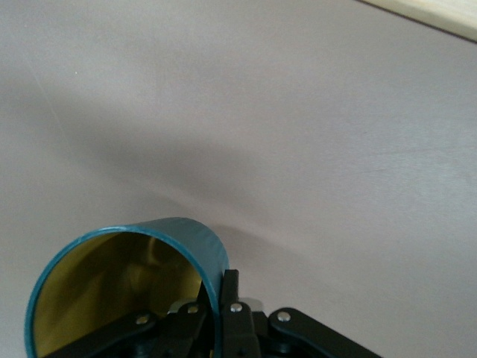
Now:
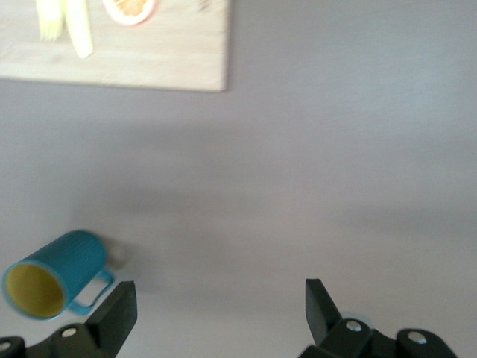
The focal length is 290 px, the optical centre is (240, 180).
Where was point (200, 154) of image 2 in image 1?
[433, 147]
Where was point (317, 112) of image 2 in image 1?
out of view
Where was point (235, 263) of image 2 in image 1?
[408, 345]
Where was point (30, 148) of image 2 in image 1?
[157, 43]
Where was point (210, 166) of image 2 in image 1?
[442, 173]
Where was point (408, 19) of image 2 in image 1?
out of view
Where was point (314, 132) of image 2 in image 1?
out of view
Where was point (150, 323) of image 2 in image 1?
out of view
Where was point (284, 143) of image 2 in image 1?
out of view
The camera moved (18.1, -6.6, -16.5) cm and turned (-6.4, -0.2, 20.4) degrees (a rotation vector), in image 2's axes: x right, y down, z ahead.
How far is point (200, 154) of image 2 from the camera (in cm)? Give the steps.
Match in image 1: (433, 147)
Lens distortion: small
With the camera's turn undone = (433, 147) rotated by (6.4, 0.2, -20.4) degrees = (410, 46)
Disparity in x = 410 - 200 = 210 px
Pixels from centre = 410 - 240 = 170 px
Depth = (focal length * move right - pixels from centre * move ahead) / disparity = (290 * 18.1 - 170 * (-16.5)) / 210 = (5249 - (-2805)) / 210 = 8054 / 210 = 38.4 cm
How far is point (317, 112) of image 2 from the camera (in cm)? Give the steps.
Match in image 1: out of view, so can't triangulate
Depth by eye ≈ 35.1 cm
